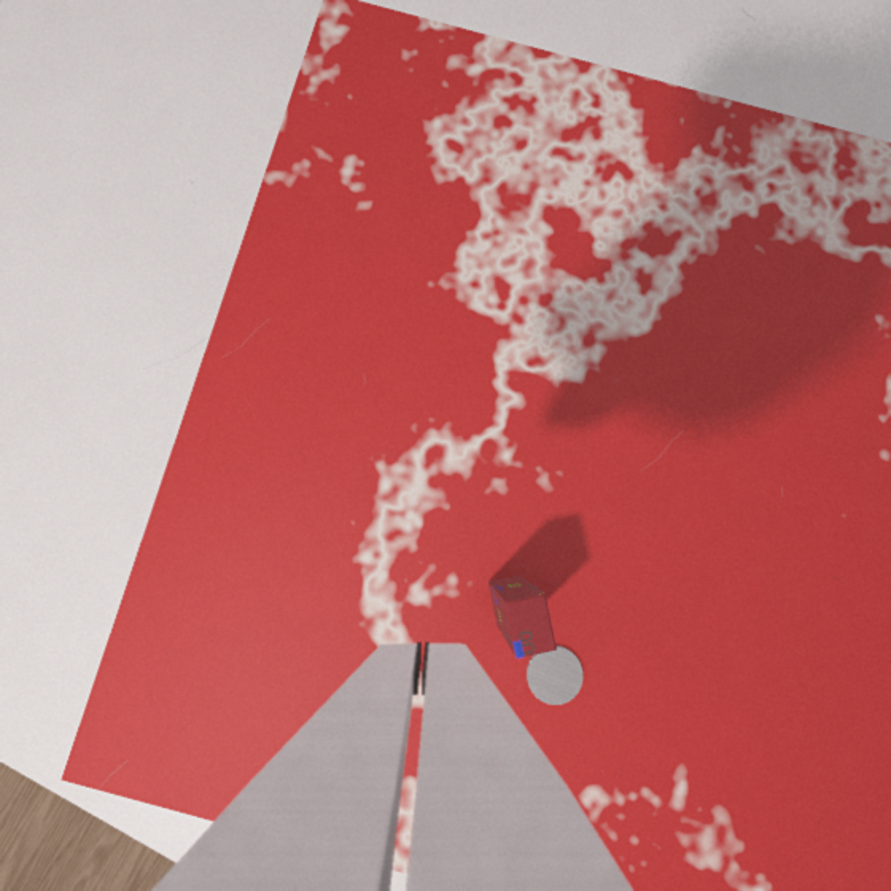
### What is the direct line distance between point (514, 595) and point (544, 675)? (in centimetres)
6.5

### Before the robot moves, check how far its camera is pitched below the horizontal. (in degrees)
83

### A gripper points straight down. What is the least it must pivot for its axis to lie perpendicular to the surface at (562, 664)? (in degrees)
0

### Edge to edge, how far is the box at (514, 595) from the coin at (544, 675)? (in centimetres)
1.4

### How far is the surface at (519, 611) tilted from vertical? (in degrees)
89

